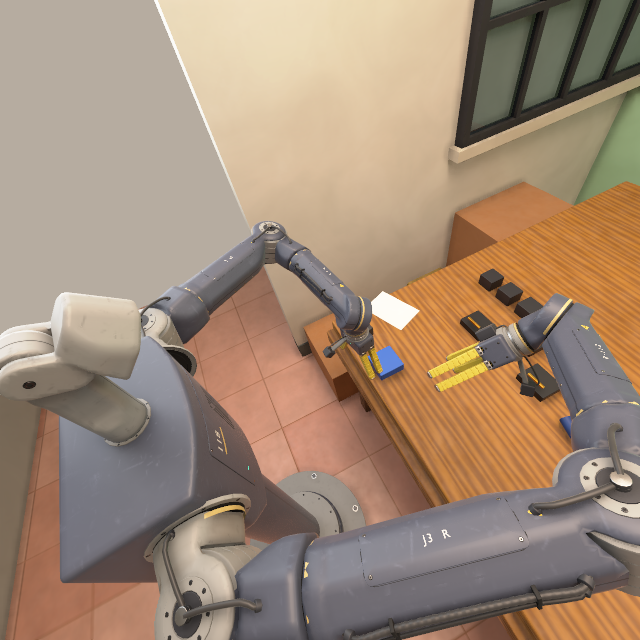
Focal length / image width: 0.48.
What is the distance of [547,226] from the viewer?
1426mm

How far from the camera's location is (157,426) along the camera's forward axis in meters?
0.441

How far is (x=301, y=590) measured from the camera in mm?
331

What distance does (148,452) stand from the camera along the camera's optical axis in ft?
1.377

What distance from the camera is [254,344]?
226.5 cm

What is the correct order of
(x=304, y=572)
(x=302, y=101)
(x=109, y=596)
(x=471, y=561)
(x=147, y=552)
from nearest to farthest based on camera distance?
1. (x=471, y=561)
2. (x=304, y=572)
3. (x=147, y=552)
4. (x=302, y=101)
5. (x=109, y=596)

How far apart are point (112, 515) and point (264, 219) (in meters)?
1.180

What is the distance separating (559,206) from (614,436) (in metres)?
1.800

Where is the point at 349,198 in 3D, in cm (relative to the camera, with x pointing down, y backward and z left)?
(-55.2, -146.7, -13.4)

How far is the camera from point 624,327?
1070 millimetres

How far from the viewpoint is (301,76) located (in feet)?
3.511

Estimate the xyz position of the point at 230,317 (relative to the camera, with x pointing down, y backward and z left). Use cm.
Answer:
(-1.9, -247.1, 68.5)

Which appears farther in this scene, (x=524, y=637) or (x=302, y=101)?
(x=302, y=101)

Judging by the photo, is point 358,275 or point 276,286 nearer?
point 276,286

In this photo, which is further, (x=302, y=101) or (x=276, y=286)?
(x=276, y=286)

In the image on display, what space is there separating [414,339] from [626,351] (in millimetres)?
643

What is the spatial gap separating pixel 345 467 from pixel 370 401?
2.362ft

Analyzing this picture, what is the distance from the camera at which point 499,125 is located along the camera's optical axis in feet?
4.865

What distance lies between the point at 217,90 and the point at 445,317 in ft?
3.548

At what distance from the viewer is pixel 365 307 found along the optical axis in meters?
0.790

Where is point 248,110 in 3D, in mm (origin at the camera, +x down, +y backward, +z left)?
(-696, -1072, 237)

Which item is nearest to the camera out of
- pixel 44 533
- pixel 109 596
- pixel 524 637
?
pixel 524 637

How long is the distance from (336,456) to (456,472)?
90.7 cm
